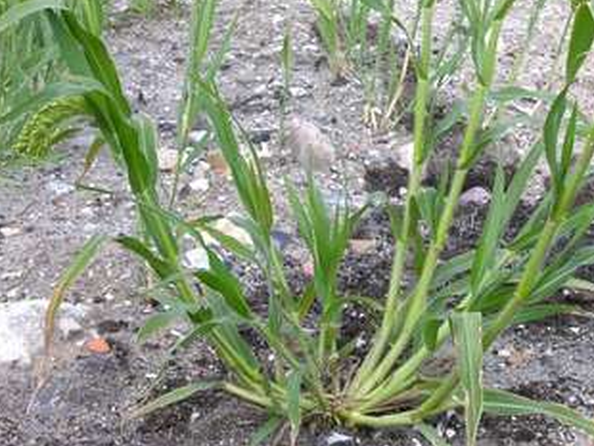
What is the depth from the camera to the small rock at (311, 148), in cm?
232.4
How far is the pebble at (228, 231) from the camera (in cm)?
209.0
